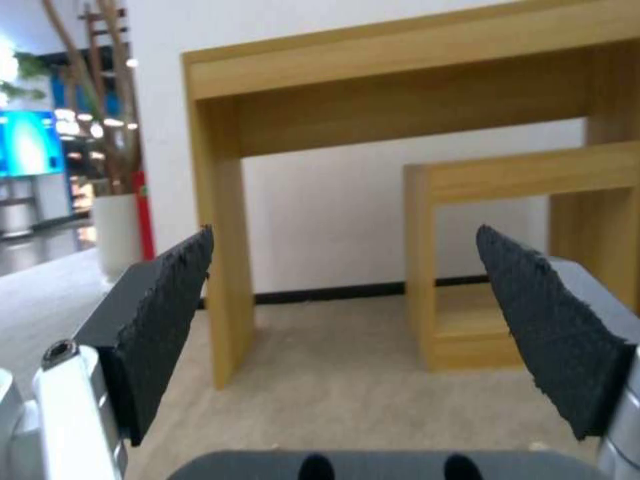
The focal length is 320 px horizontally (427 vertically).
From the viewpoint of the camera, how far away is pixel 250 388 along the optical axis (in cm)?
95.9

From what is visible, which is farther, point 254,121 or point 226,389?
point 254,121

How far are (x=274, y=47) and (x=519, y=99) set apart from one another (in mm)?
833

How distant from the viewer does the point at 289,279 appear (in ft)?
5.028

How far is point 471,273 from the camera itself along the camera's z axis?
144.7 cm

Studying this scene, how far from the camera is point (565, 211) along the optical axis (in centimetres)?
110.6

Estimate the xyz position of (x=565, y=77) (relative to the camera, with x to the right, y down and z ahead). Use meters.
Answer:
(0.804, -0.400, 1.050)

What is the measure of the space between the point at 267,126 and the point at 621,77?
1.121 meters

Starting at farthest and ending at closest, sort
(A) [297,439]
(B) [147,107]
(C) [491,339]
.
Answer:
(B) [147,107]
(C) [491,339]
(A) [297,439]

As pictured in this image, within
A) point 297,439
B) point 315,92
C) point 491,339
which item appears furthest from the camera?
point 315,92

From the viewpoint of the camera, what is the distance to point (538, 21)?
0.804 metres

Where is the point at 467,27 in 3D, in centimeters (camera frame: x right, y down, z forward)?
(37.5, -40.5, 81.7)

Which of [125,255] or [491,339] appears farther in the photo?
[125,255]

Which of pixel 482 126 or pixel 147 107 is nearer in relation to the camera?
pixel 482 126

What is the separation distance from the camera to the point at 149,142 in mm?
1504

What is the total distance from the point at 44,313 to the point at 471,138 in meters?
2.338

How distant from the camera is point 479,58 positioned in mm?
817

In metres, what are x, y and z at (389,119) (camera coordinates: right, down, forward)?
(0.245, -0.320, 1.146)

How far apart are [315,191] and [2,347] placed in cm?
148.4

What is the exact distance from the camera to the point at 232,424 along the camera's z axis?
82.6 cm

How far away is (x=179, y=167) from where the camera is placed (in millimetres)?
1508

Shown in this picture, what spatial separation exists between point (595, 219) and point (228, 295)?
114.5cm

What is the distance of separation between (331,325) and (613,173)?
930 millimetres
